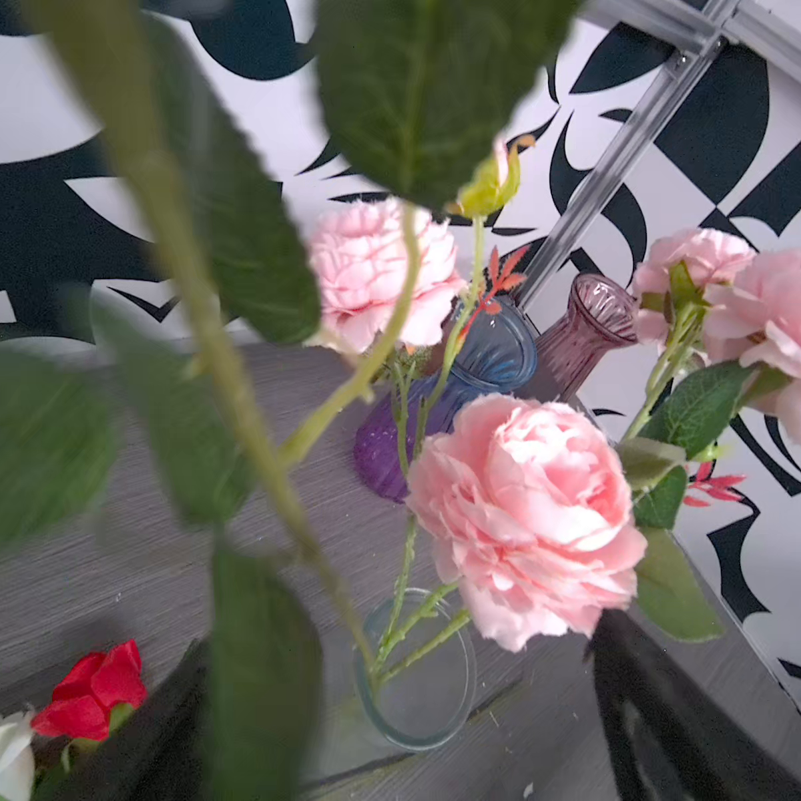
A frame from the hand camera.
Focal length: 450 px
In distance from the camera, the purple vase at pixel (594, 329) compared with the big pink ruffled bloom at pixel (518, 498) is farther.
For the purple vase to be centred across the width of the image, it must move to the left.
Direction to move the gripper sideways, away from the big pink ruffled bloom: left.
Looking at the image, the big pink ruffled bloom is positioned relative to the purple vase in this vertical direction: down.
